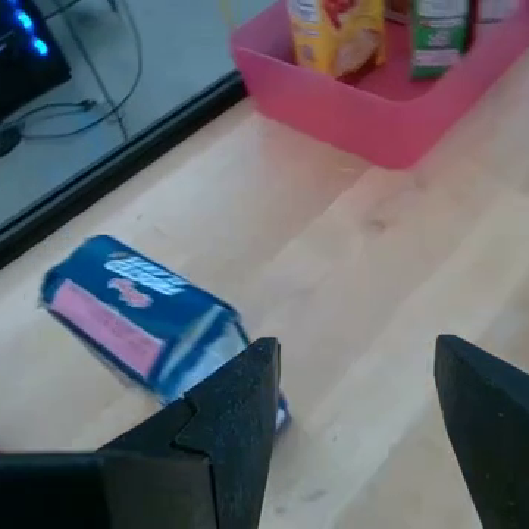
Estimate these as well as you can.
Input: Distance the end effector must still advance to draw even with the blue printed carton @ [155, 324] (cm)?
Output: The blue printed carton @ [155, 324]: 5.2 centimeters.
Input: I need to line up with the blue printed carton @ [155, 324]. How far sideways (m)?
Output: Roughly 0.065 meters to the left for the blue printed carton @ [155, 324].
